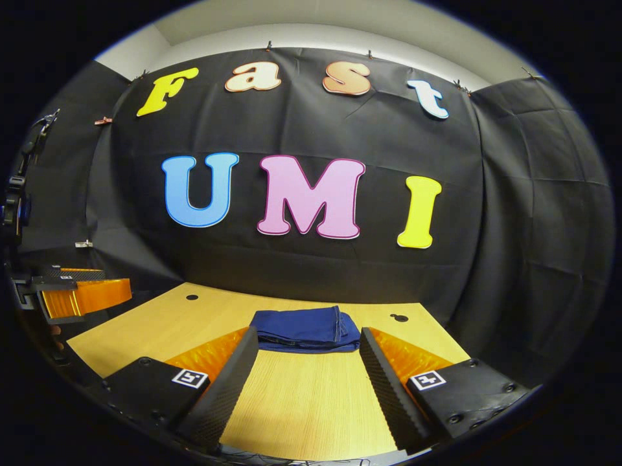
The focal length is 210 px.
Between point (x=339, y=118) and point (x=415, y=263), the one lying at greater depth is point (x=415, y=263).
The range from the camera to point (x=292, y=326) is 583 mm.
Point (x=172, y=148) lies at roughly 633 mm from the camera.
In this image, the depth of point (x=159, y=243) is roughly 735 mm.
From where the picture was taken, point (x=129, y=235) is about 707 mm away.
